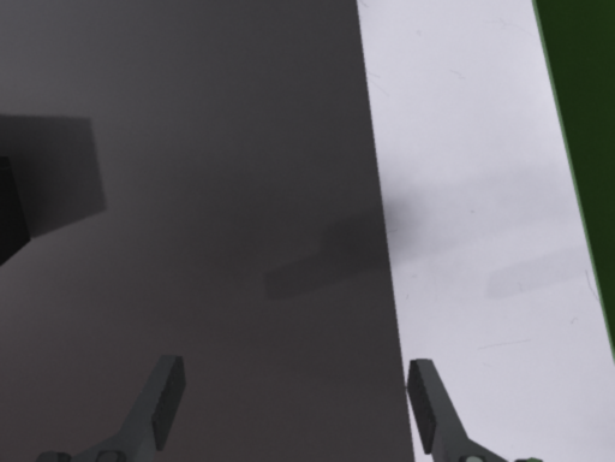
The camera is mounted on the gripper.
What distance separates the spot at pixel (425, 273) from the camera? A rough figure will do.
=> The depth is 7 inches.
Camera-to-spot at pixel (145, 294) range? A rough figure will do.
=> Depth: 7 inches.
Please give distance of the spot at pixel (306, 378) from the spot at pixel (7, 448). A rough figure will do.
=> Straight line: 6 inches.
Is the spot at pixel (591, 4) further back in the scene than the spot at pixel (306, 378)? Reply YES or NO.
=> YES
